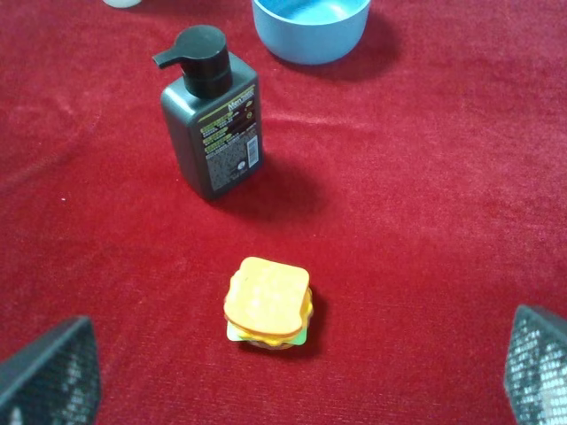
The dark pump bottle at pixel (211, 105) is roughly 6.7 centimeters across.
